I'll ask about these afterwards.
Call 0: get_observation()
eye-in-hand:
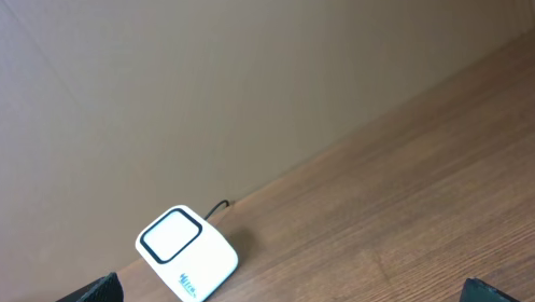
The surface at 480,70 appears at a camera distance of 55.8 cm.
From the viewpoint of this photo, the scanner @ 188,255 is 43.9 cm away.
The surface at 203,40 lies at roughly 55.6 cm from the camera.
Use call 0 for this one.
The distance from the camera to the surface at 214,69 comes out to 57.2 cm.
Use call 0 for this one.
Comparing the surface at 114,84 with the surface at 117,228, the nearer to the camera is the surface at 114,84.
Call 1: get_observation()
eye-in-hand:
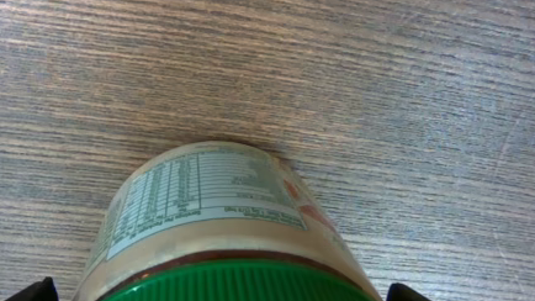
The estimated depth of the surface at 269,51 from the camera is 11.3 cm.
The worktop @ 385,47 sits 11.9 cm from the camera.
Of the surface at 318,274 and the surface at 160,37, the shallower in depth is the surface at 318,274.
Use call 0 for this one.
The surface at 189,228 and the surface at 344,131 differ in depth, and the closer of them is the surface at 189,228.
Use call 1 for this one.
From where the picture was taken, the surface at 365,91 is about 12.3 cm away.
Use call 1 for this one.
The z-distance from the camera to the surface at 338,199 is 13.4 cm.
